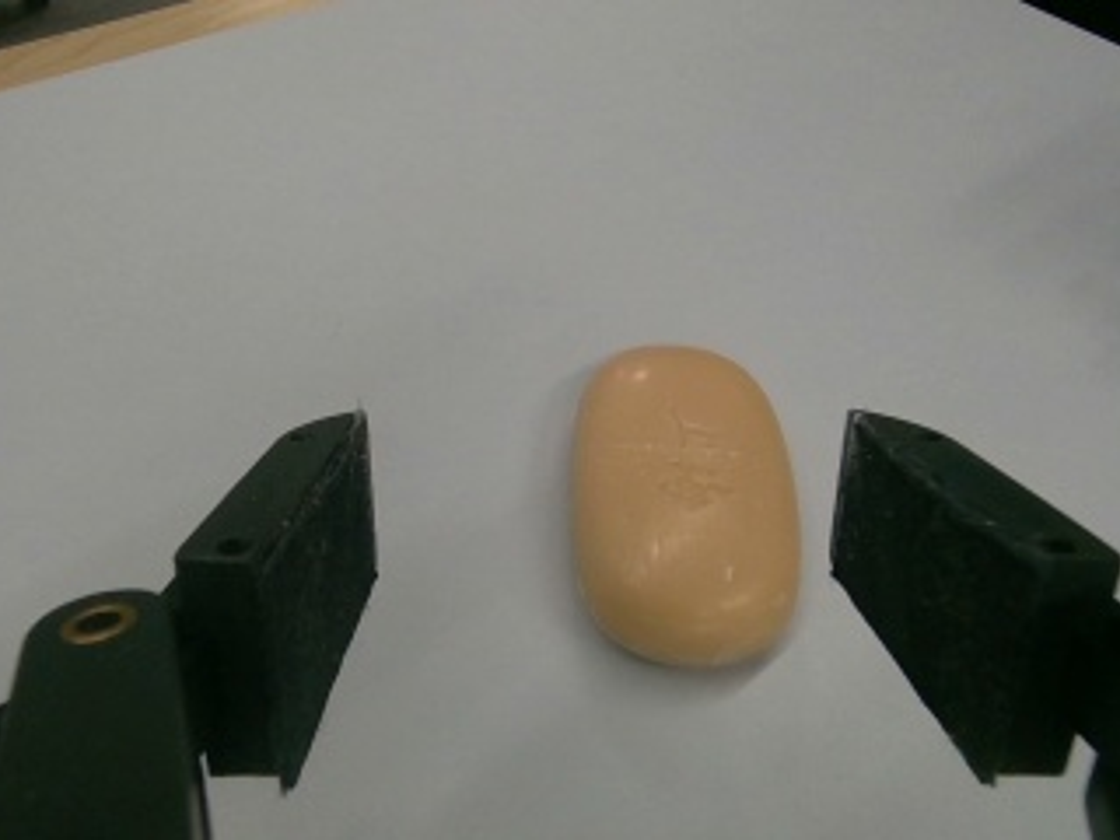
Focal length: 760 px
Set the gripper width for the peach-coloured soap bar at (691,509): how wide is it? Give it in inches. 2.2 inches.
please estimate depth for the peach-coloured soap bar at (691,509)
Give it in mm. 184 millimeters.
